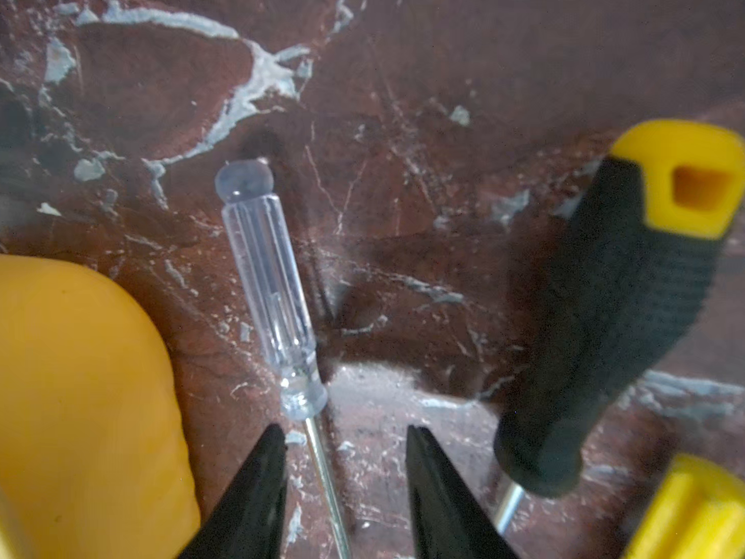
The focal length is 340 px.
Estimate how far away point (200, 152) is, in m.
0.107
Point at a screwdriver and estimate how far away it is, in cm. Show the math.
Position in the image: (631, 271)
Edges: (532, 494), (697, 123)
Apparent size = √((697 - 532)² + (494 - 123)²) = 406 px
True size ≈ 8.7 cm
Depth = focal length · true size / apparent size = 340 · 8.7 / 406 = 7.3 cm
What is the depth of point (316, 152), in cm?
9.8
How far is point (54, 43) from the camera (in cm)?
10.8
